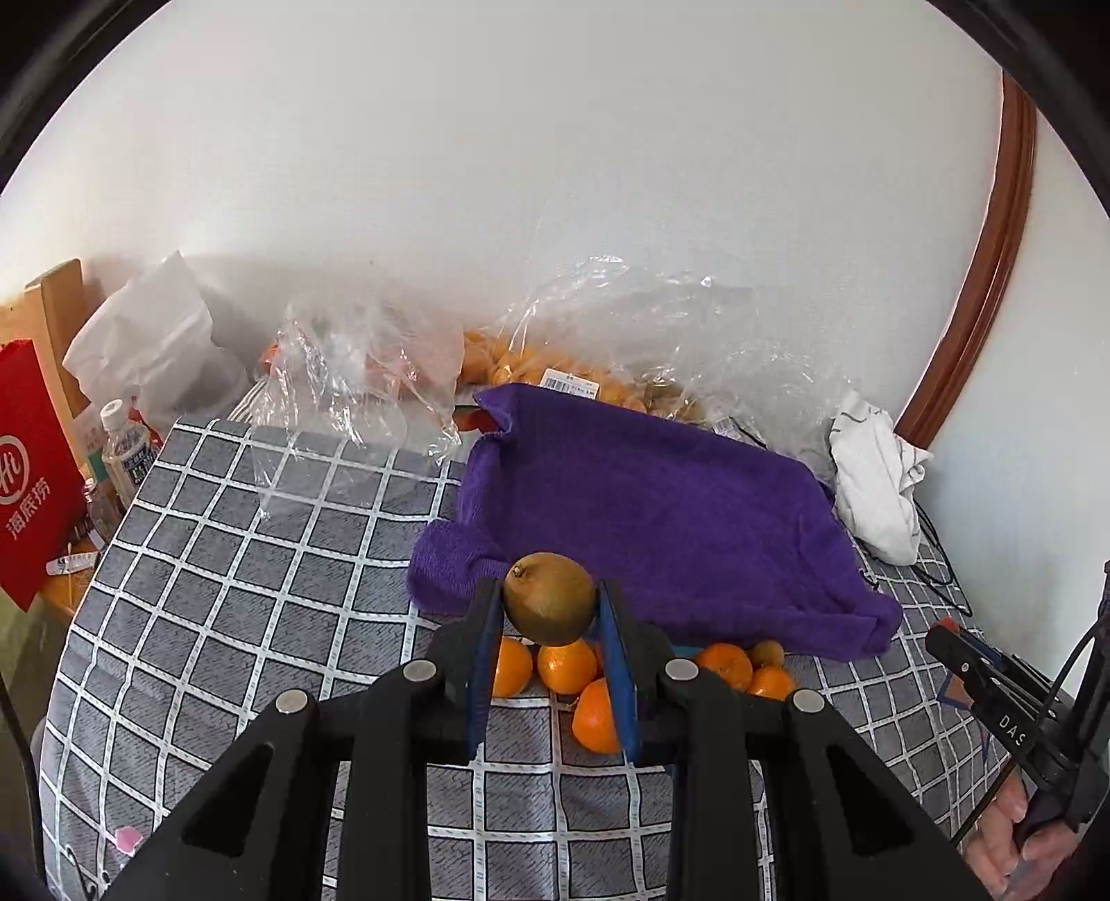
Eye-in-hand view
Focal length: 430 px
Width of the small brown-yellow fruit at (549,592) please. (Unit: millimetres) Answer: 26 millimeters
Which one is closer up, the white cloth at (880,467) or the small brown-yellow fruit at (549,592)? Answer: the small brown-yellow fruit
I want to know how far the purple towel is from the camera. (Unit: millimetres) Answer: 339 millimeters
